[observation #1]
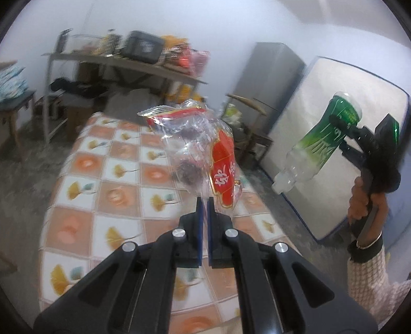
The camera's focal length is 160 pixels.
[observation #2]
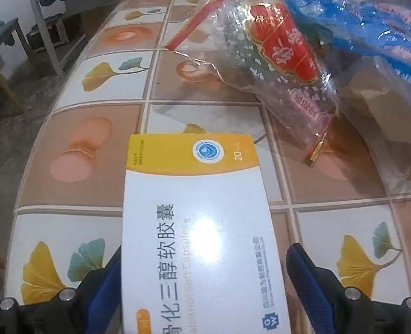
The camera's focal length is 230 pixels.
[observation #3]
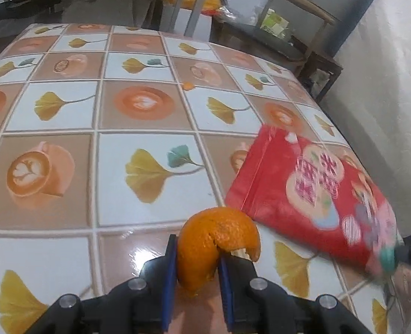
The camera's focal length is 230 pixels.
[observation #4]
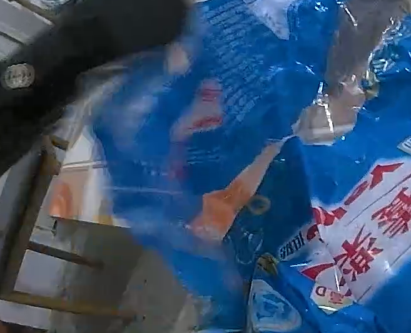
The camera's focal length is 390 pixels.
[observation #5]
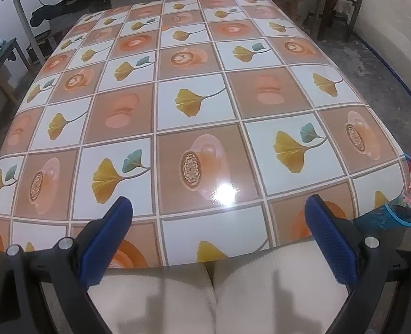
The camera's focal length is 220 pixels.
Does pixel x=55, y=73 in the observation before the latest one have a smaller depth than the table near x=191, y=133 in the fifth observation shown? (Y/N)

Y

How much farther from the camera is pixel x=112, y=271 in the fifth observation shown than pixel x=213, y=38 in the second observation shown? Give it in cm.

3.5 cm

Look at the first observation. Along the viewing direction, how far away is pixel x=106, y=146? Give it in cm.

About 40.0 cm

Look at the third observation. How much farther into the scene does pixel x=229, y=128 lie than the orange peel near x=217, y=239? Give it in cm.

About 15.6 cm

